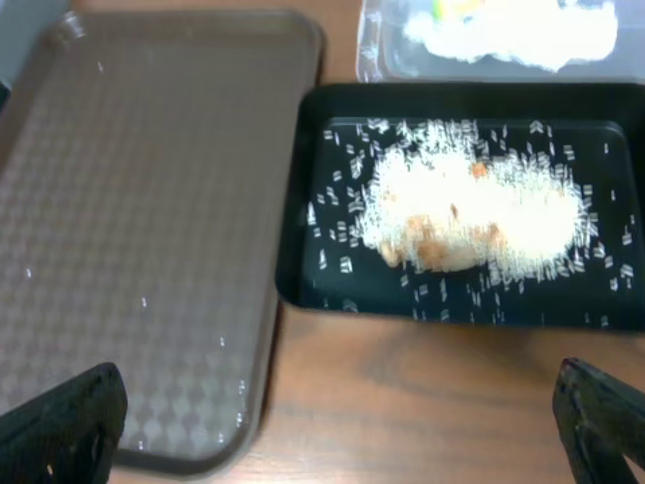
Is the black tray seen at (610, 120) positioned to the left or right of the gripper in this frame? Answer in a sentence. With respect to the fingers, the black tray seen at (610, 120) is located on the right.
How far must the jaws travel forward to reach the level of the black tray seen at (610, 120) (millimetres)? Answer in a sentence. The axial distance from the jaws to the black tray seen at (610, 120) is 283 millimetres.
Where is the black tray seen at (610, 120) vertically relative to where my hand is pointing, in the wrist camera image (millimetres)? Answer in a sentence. In the gripper's frame, the black tray seen at (610, 120)'s up/down displacement from the approach line is 15 millimetres up.
